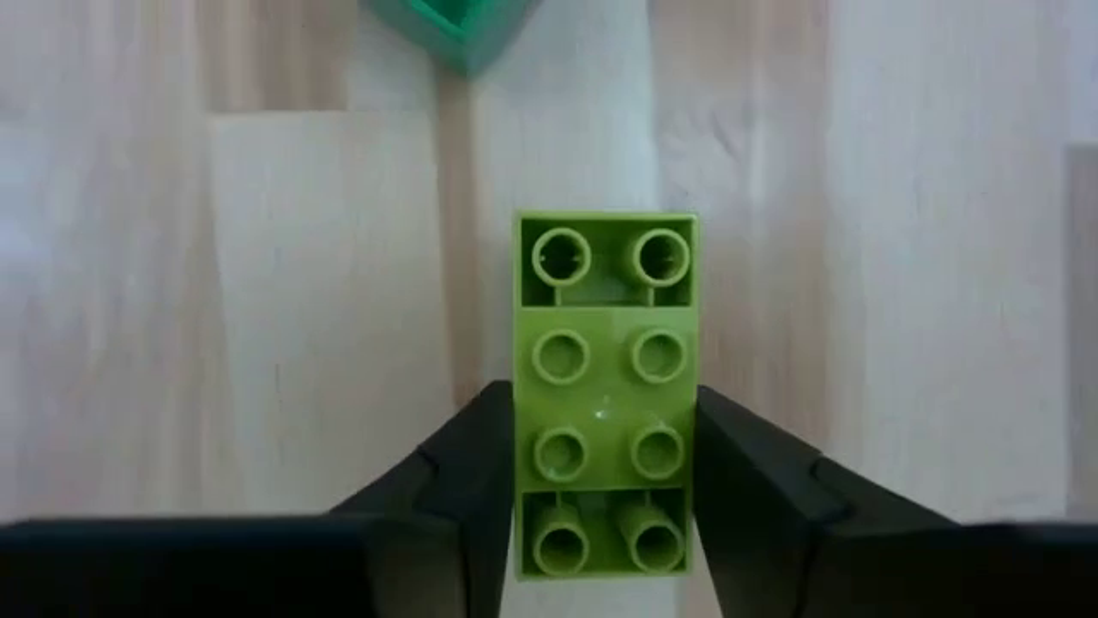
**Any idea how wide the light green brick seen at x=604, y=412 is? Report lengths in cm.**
3.1 cm

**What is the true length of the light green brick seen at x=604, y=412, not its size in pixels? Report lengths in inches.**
2.5 in

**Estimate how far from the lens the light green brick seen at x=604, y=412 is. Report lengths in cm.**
9.5 cm

